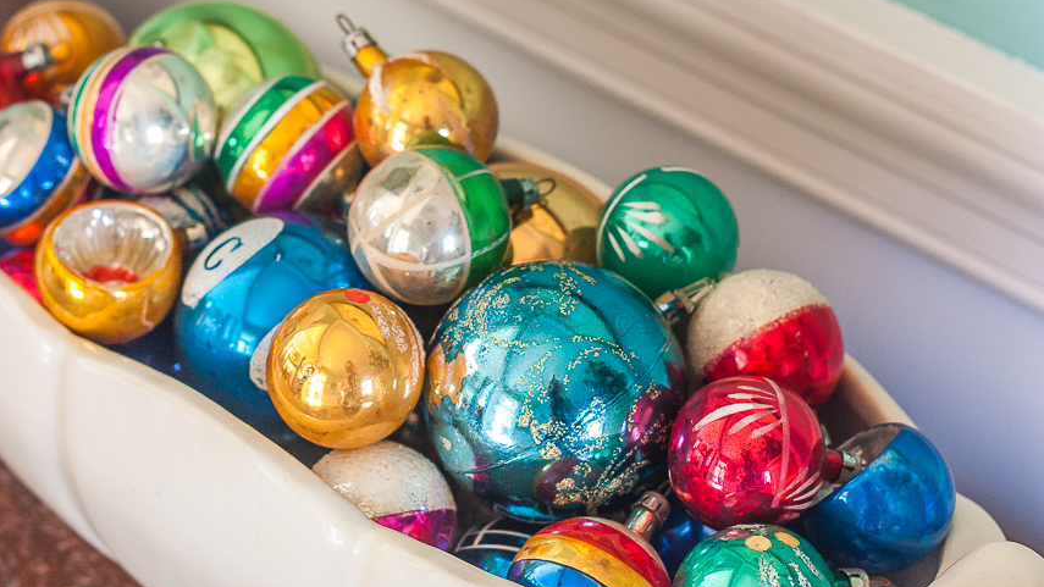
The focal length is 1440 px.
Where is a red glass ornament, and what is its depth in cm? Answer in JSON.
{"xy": [749, 454], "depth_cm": 37.6}
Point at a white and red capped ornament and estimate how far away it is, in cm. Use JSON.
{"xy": [760, 332], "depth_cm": 41.2}
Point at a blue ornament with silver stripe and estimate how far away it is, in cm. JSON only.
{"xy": [253, 305], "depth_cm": 42.4}
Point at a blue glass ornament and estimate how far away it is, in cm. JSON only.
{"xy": [553, 391], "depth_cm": 38.6}
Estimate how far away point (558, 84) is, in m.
0.57
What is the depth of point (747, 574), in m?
0.36
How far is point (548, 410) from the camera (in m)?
0.39
